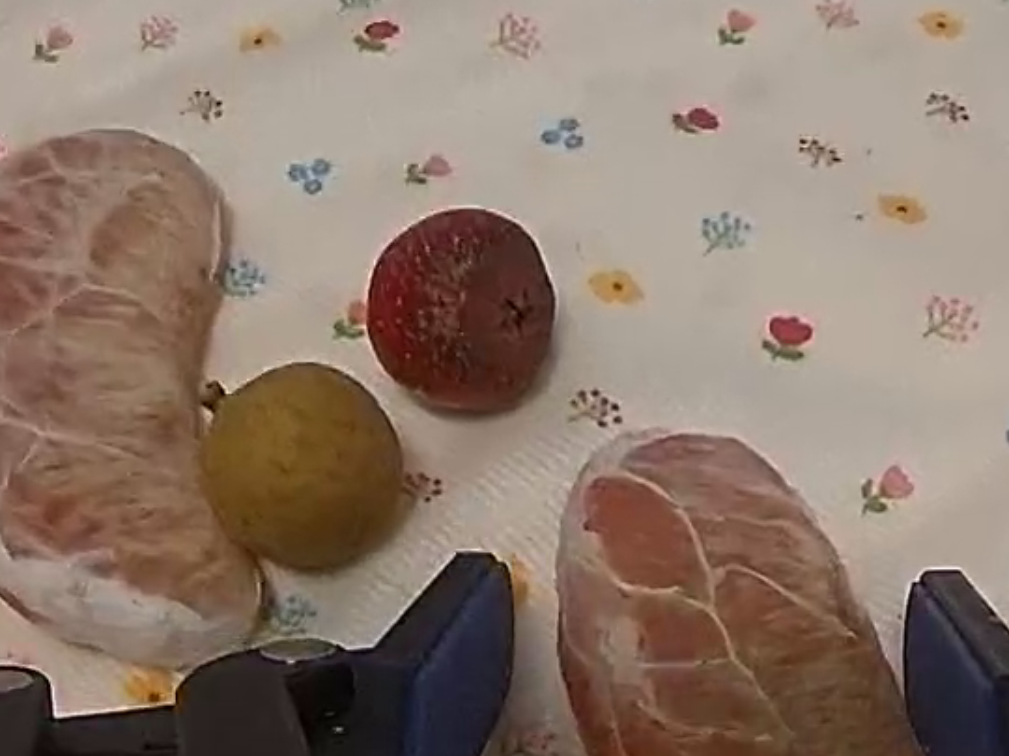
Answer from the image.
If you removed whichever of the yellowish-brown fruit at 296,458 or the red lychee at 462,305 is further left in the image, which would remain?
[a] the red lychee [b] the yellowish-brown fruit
[a]
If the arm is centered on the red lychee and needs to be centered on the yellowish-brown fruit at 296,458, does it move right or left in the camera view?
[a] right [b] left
[b]
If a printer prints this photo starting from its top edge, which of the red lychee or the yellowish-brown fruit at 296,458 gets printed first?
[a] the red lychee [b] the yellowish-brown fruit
[a]
